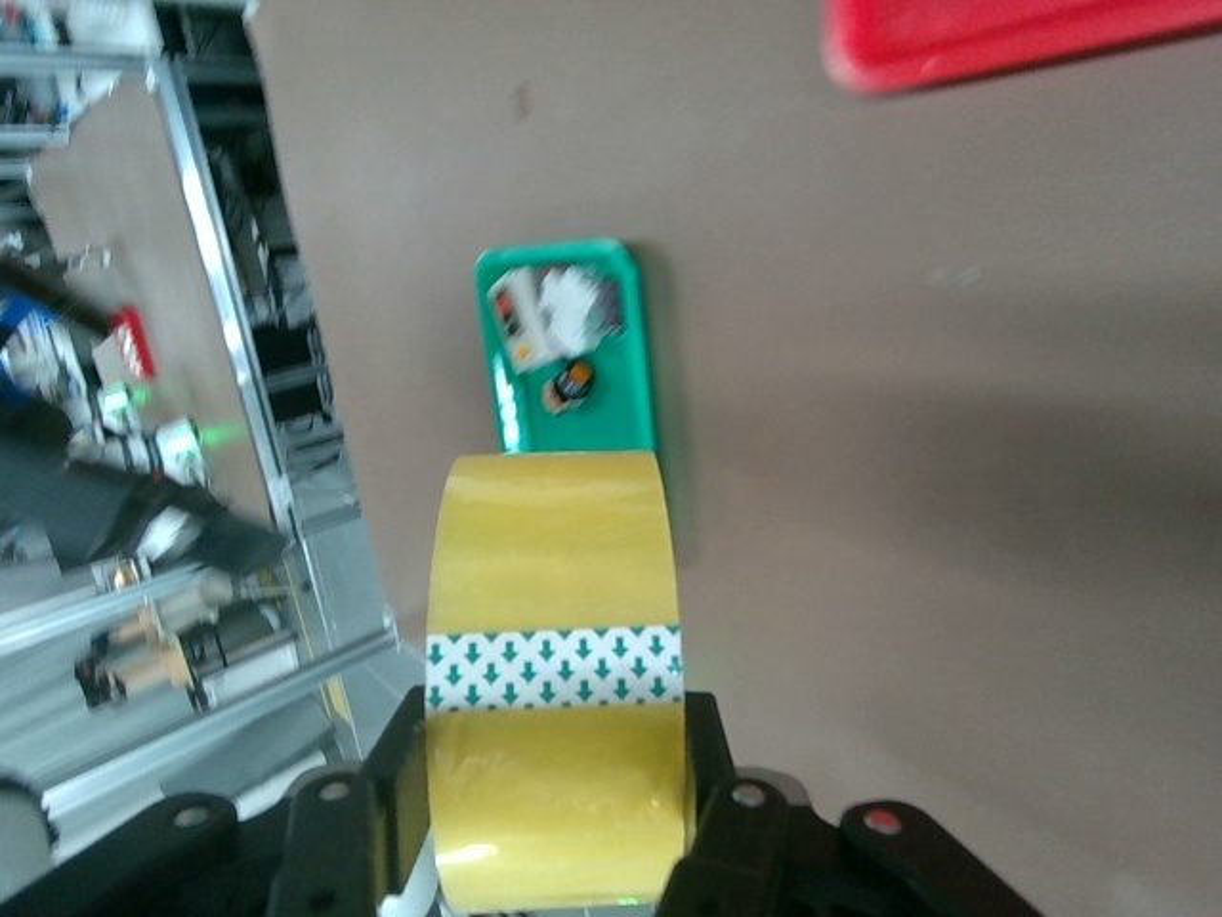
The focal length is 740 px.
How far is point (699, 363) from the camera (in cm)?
68.4
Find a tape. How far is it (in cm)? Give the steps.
Location: (554, 677)
Opposite edges: (427, 688), (680, 673)
Apparent size = √((680 - 427)² + (688 - 673)²) = 253 px
Real size ≈ 4.8 cm
Depth = focal length · real size / apparent size = 740 · 4.8 / 253 = 14.0 cm
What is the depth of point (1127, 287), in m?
0.420
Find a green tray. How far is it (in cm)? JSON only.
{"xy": [613, 421], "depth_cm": 78.1}
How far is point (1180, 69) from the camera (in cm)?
37.6
